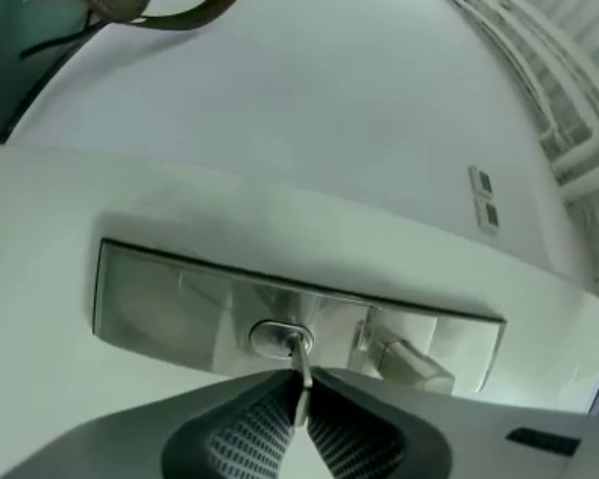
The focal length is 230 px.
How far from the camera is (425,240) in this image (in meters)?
0.151

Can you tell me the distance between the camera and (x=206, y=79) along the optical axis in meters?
0.178

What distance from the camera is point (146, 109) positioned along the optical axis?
164 millimetres

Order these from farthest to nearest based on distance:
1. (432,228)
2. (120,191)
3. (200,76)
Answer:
(200,76)
(432,228)
(120,191)

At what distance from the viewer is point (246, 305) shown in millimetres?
125

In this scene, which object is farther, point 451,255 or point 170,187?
point 451,255

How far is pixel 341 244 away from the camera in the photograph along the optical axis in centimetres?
14.2

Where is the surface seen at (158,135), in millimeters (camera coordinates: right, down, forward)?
(-113, -86, 160)

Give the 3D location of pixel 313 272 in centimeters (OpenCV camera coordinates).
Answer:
(0.8, 2.0, 13.8)

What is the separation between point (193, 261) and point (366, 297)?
0.109m

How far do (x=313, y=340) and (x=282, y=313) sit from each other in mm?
25

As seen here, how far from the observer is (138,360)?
4.77 inches

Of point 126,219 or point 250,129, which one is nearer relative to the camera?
point 126,219

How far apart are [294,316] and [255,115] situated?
158mm

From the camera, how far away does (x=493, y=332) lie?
15.1 centimetres

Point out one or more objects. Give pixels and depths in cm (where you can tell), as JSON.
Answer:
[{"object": "brushed metal plate", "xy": [175, 305], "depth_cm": 12.0}, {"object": "white door", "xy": [6, 275]}]

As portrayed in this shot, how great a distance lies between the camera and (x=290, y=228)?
13.8cm

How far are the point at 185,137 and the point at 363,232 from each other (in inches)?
6.01
